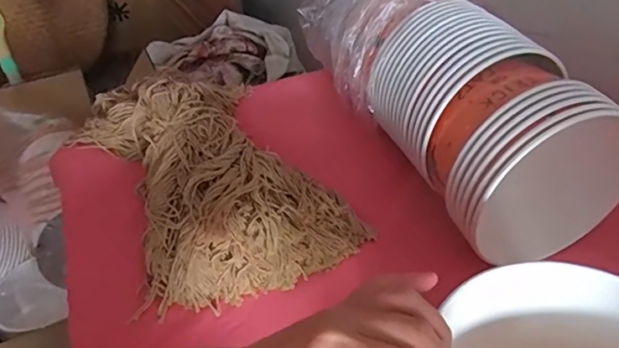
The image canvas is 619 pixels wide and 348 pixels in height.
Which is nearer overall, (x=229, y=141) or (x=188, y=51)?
(x=229, y=141)

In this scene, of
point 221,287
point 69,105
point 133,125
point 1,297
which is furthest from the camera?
point 69,105

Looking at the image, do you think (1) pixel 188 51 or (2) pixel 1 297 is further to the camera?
(1) pixel 188 51

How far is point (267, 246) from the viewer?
46.0cm

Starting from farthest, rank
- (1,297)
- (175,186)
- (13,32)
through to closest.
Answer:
(13,32) → (1,297) → (175,186)

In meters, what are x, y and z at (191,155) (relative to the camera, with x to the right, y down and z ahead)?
(-0.127, -0.020, 0.531)

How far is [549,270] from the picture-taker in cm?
30.6

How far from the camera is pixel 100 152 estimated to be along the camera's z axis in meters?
0.600

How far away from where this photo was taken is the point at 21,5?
80.09 inches

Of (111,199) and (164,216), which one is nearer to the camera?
(164,216)

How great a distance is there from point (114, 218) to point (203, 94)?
19.4 cm

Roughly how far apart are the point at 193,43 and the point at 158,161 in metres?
0.760

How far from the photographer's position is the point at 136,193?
0.532 metres

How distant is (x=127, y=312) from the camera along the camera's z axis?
43.9 centimetres

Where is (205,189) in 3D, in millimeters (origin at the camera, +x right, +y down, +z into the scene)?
(-102, 16, 482)

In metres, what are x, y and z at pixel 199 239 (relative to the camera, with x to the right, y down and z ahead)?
(-0.103, 0.061, 0.461)

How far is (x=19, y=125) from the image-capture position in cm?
105.2

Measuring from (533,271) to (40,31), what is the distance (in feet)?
7.547

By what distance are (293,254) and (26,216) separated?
54.8 centimetres

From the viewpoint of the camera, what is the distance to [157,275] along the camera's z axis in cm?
45.5

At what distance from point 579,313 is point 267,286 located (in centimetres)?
25.1

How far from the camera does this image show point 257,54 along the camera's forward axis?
3.825 feet

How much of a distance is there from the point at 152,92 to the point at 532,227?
44.9 cm
